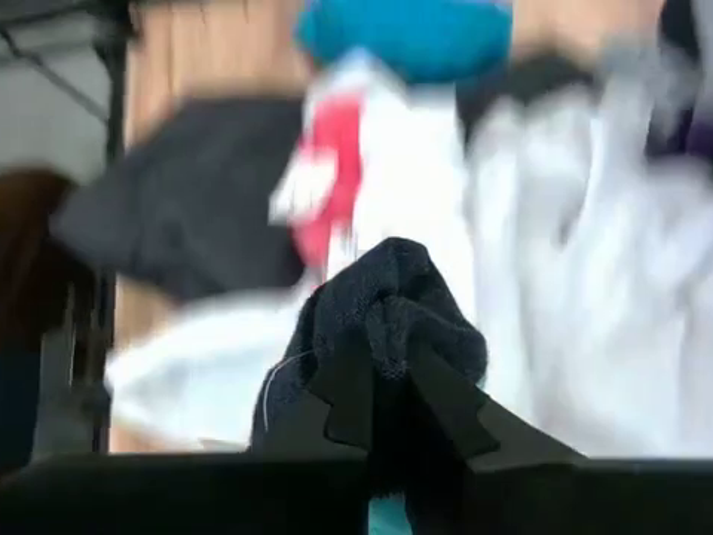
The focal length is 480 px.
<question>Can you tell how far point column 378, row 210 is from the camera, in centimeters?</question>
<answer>28.5cm</answer>
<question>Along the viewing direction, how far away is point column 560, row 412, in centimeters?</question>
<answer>27.3cm</answer>
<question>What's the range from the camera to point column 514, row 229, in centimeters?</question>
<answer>28.0cm</answer>
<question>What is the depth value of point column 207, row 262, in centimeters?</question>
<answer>31.4cm</answer>
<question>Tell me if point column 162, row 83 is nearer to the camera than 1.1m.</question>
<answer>yes</answer>
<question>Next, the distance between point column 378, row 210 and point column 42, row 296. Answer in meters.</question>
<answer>0.669m</answer>
